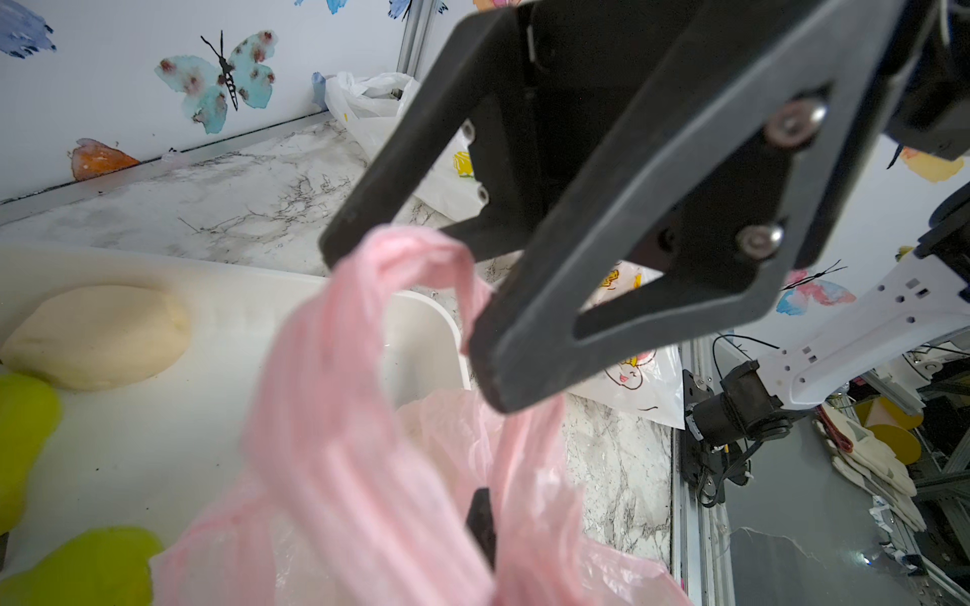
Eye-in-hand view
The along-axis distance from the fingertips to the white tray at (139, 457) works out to 0.111 m.
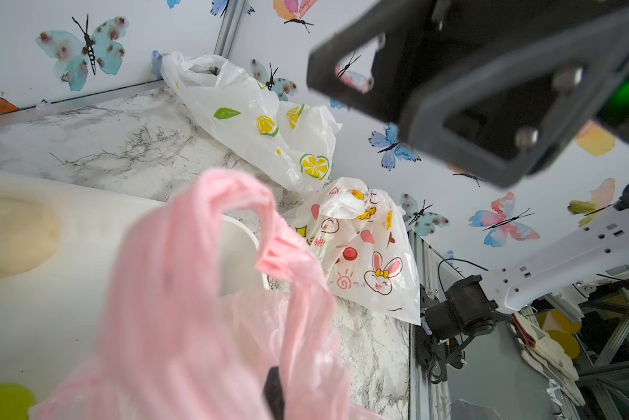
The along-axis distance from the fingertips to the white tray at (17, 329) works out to 0.113 m.
